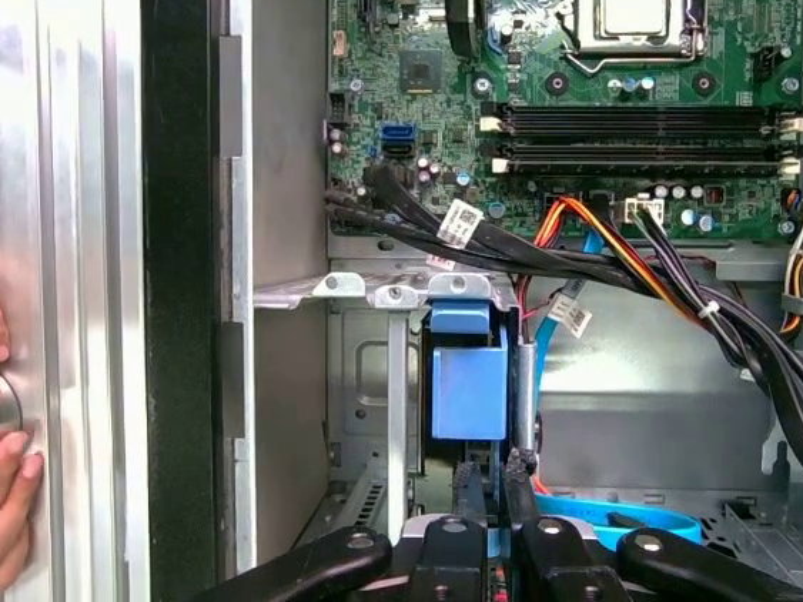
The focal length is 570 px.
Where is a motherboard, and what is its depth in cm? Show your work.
Pixel: (524, 60)
Edges: (330, 79), (802, 79)
Span in the image = 802 − 330 = 472 px
Actual span ≈ 24.3 cm
Depth = focal length × actual span / span in the image = 570 × 24.3 / 472 = 29.3 cm
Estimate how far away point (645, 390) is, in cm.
31.3
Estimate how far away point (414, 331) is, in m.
0.166
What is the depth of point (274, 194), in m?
0.230
